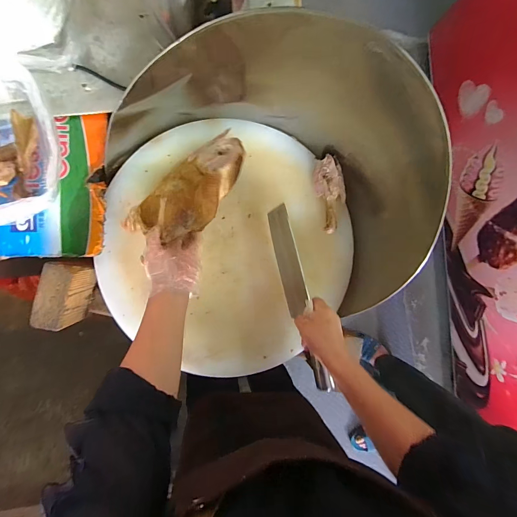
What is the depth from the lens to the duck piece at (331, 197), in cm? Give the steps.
Edges: (317, 159), (333, 231)
True size across the line of sight ≈ 13.7 cm
Size in the image = √((333 - 317)² + (231 - 159)²) = 74 px
Focal length ≈ 310 px
Distance = focal length × true size / size in the image = 310 × 13.7 / 74 = 57.4 cm
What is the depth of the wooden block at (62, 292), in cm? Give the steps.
Edges: (59, 261), (59, 331)
True size across the line of sight ≈ 12.0 cm
Size in the image = 331 - 261 = 70 px
Distance = focal length × true size / size in the image = 310 × 12.0 / 70 = 53.1 cm
